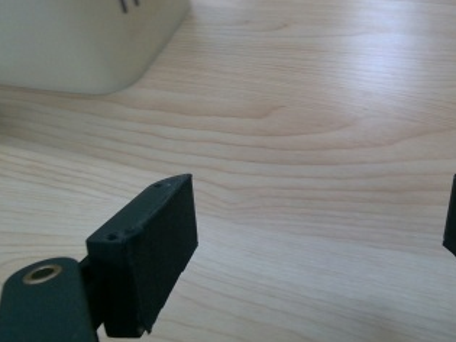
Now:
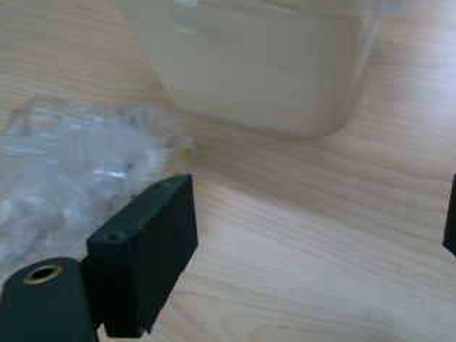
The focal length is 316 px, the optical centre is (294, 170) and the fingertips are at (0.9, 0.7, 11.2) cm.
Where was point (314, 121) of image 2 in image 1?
[97, 75]
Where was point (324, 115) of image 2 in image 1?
[105, 69]
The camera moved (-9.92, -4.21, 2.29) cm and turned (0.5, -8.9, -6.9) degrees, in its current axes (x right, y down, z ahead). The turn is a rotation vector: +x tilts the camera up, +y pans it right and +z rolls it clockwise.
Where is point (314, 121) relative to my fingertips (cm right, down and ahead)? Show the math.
Match in image 1: (97, 75)
Lens distortion: small
Corrected for the turn = (97, 75) rotated by (-0.5, 8.9, 6.9) degrees = (171, 67)
Parallax in x = 171 - 314 = -143 px
Pixels from centre = 171 - 294 = -123 px
Depth = (focal length * move right - pixels from centre * move ahead) / parallax = (316 * (-9.92) - (-123) * 2.29) / (-143) = (-3134.72 - (-281.67)) / (-143) = -2853.05 / (-143) = 20.0 cm
Right of the camera = (x - centre x) * depth / focal length = (314 - 294) * 20.0 / 316 = 1.3 cm
Down from the camera = (y - centre y) * depth / focal length = (121 - 170) * 20.0 / 316 = -3.1 cm
Offset = (right, down, depth) - fingertips = (1.3, -3.1, 20.0) - (0.9, 0.7, 11.2) = (0.4, -3.8, 8.8) cm
Between the fingers? no
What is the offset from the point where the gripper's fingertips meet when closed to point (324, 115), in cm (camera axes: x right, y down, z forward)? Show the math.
Match in image 1: (105, 69)
Lens distortion: small
Corrected for the turn = (105, 69) rotated by (-0.5, 8.9, 6.9) degrees = (179, 62)
Parallax in x = 179 - 324 = -145 px
Pixels from centre = 179 - 294 = -115 px
Depth = (focal length * move right - pixels from centre * move ahead) / parallax = (316 * (-9.92) - (-115) * 2.29) / (-145) = (-3134.72 - (-263.35)) / (-145) = -2871.37 / (-145) = 19.8 cm
Right of the camera = (x - centre x) * depth / focal length = (324 - 294) * 19.8 / 316 = 1.9 cm
Down from the camera = (y - centre y) * depth / focal length = (115 - 170) * 19.8 / 316 = -3.4 cm
Offset = (right, down, depth) - fingertips = (1.9, -3.4, 19.8) - (0.9, 0.7, 11.2) = (1.0, -4.1, 8.6) cm
Between the fingers? no
